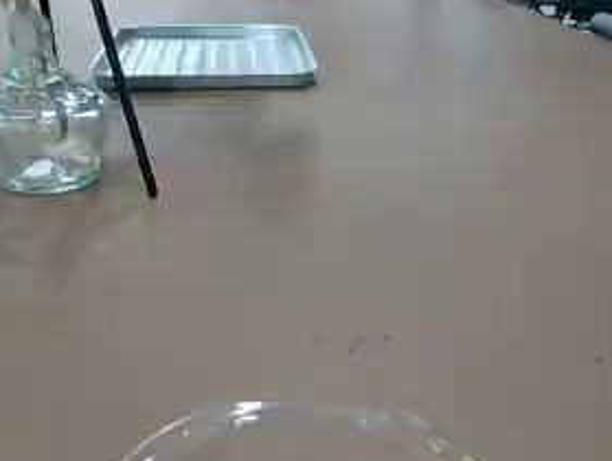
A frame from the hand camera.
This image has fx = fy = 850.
Is the spot at pixel <5, 148> less than 20 cm from the camera? No
How far back from the lens is the spot at pixel <327, 415>? 17.6 cm
The spot at pixel <185, 91> is how far from the camera? 72.8 cm
The spot at pixel <393, 264>: how much farther than the spot at pixel <235, 400>? 10.7 cm
Of the spot at pixel <233, 141> and the spot at pixel <194, 102>, which has the smaller depth? The spot at pixel <233, 141>
What distance separates the spot at pixel <233, 141> from the spot at pixel <5, 148>? 16.1 cm
